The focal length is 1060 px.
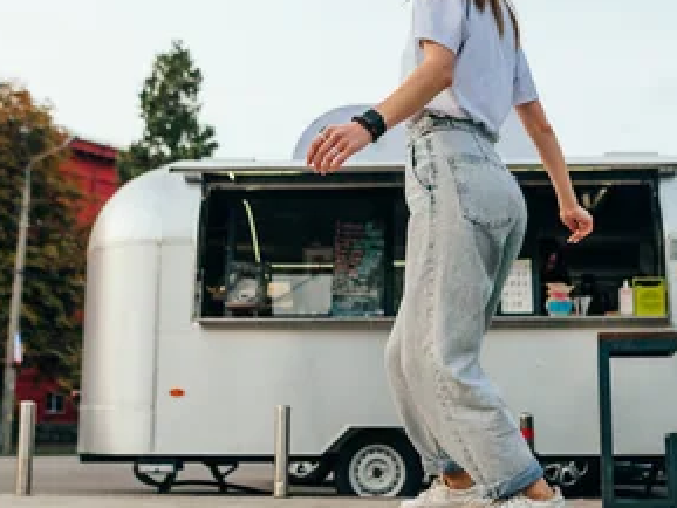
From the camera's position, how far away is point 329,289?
30.4ft

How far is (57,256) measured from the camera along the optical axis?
29.8 metres

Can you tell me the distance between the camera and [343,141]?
290cm

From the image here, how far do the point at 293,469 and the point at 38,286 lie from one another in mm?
21827

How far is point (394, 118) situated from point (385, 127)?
42mm

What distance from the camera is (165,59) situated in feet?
125

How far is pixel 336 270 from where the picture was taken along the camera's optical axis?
9.33 metres

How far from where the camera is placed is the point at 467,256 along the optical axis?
3.09 m

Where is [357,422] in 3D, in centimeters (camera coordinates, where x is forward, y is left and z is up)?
(868, -16, -138)

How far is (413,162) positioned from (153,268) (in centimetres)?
625

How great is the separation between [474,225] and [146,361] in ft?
20.7

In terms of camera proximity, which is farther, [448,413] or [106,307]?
[106,307]

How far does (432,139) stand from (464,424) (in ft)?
2.84

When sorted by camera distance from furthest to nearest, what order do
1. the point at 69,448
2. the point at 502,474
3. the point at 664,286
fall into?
the point at 69,448 → the point at 664,286 → the point at 502,474

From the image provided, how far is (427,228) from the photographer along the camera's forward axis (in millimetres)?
3146

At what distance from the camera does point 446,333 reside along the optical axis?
306cm

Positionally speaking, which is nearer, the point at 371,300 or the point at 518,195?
the point at 518,195

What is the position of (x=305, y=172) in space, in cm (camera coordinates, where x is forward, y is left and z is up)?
(920, 28, 71)

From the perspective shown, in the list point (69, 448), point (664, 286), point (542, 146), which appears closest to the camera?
point (542, 146)

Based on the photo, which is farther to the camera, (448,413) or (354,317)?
(354,317)

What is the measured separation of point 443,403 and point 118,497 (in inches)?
224

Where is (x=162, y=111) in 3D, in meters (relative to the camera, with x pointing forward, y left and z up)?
(36.95, 6.08, 4.97)

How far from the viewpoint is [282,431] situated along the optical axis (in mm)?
8580
